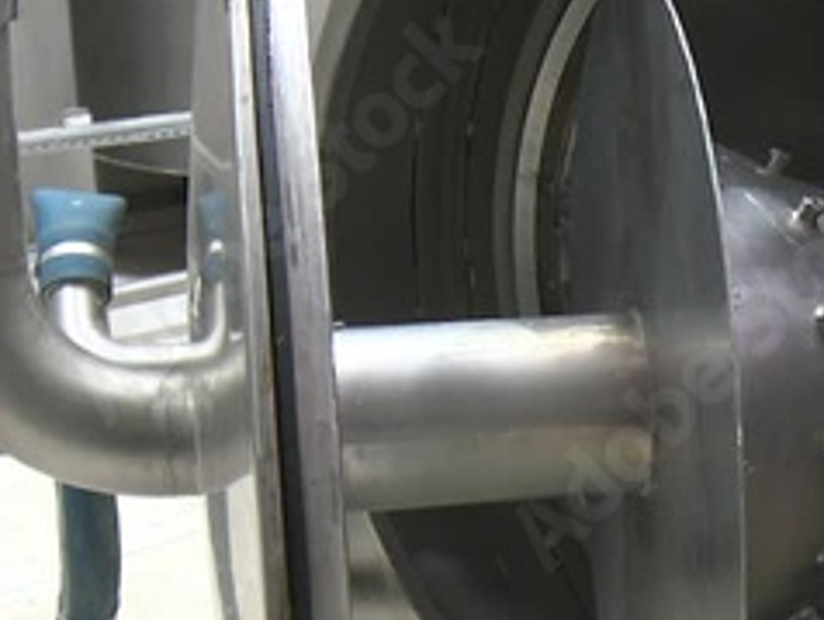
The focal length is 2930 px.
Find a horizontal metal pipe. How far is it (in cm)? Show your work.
Location: (493, 410)
Edges: (341, 420), (649, 400)
Size in pixels = √((649 − 341)² + (420 − 400)²) = 309 px
Actual size ≈ 24.1 cm
Depth = focal length × actual size ÷ size in pixels = 2930 × 24.1 ÷ 309 = 228.5 cm
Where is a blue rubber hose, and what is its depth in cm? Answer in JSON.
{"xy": [77, 507], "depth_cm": 248.9}
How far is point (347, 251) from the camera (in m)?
2.784
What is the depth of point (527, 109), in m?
2.823
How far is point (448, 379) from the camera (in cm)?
226.1
